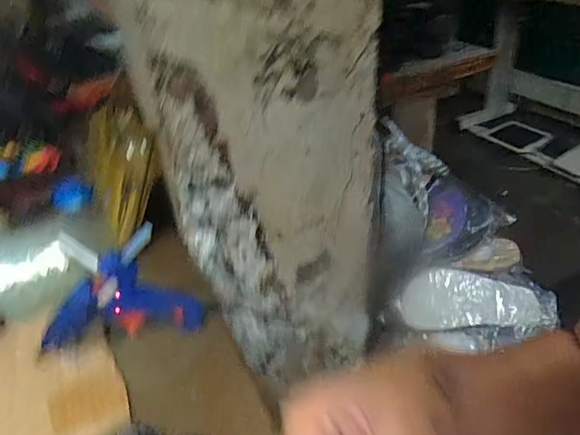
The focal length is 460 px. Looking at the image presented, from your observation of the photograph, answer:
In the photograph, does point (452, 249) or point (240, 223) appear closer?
point (240, 223)

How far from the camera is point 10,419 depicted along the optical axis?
368mm

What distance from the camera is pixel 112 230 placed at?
53.9 centimetres

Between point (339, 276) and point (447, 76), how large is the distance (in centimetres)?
64.9

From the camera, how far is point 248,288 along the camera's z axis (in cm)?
52.3

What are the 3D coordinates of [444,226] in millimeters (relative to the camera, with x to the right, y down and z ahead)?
(254, 14, 762)

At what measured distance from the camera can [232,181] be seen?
1.439ft

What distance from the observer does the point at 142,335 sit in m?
0.406

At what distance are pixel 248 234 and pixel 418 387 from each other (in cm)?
30.5

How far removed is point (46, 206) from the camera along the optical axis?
0.638 meters

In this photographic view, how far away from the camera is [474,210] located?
0.780m

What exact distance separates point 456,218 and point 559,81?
1.641 meters

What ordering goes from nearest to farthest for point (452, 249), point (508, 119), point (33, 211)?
point (33, 211) < point (452, 249) < point (508, 119)

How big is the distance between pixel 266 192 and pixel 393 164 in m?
0.291

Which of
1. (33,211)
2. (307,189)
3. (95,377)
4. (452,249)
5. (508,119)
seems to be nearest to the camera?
(95,377)

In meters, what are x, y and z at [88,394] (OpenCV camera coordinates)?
(-0.165, 0.145, 0.380)

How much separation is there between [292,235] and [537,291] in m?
0.490

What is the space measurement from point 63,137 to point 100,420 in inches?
24.52

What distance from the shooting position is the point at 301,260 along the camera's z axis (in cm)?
51.9

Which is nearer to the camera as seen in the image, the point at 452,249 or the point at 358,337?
the point at 358,337

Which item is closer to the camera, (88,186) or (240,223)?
(240,223)

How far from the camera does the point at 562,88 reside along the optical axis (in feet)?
6.627

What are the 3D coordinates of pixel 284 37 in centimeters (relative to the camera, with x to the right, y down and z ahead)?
(-0.4, -15.5, 39.7)
